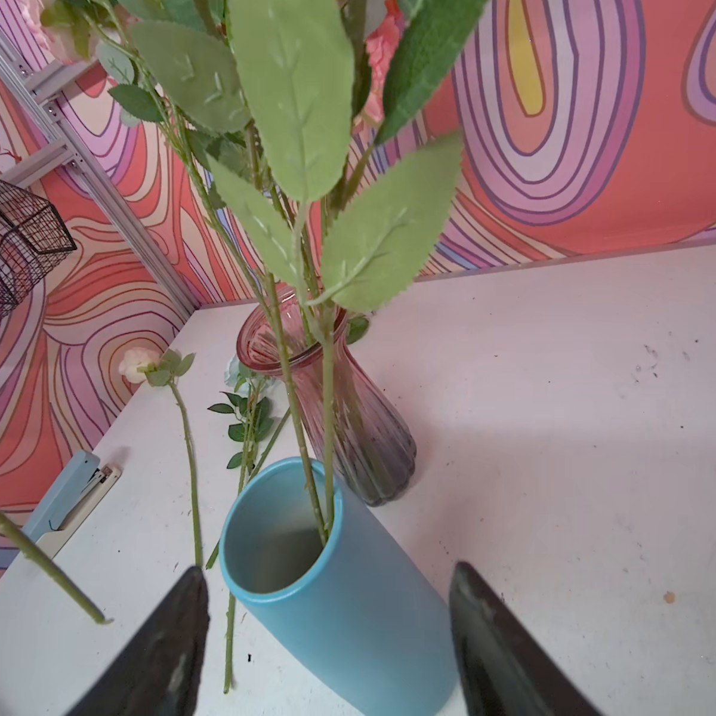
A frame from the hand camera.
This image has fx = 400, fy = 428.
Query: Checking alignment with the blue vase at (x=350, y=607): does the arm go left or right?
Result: right
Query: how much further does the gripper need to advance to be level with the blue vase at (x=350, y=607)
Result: 62 mm
